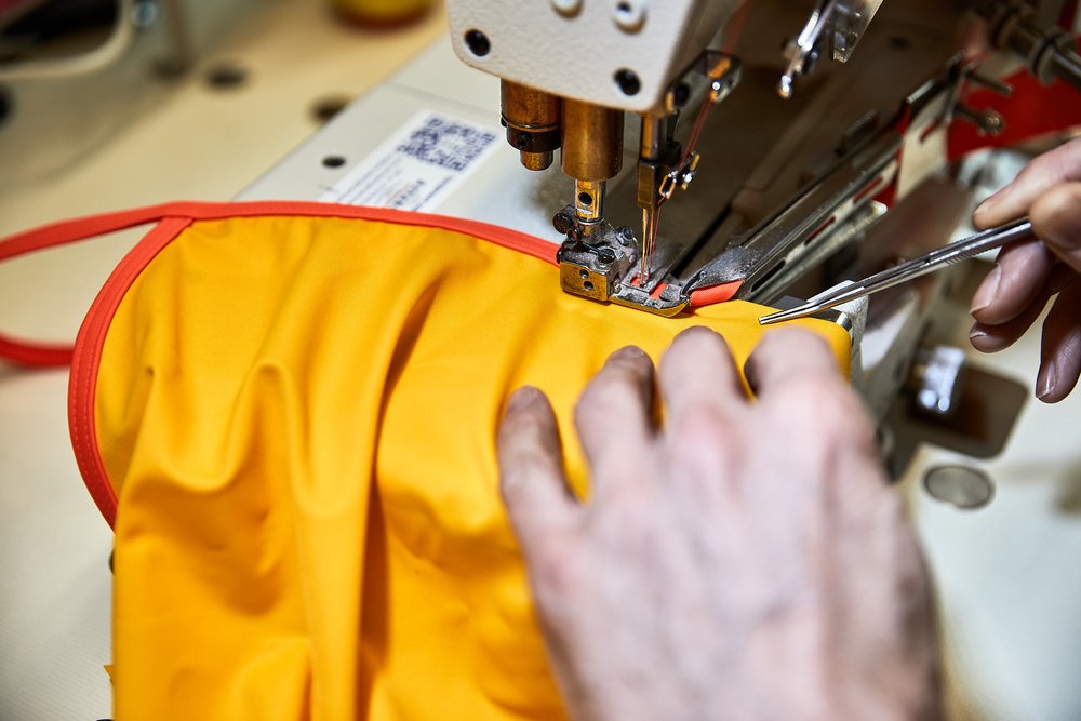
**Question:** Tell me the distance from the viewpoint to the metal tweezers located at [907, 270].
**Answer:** 42 centimeters

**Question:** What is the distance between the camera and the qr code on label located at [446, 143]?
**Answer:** 51 centimeters

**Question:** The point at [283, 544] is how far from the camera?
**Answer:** 41 centimeters

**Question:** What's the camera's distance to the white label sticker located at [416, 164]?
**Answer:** 49 centimeters

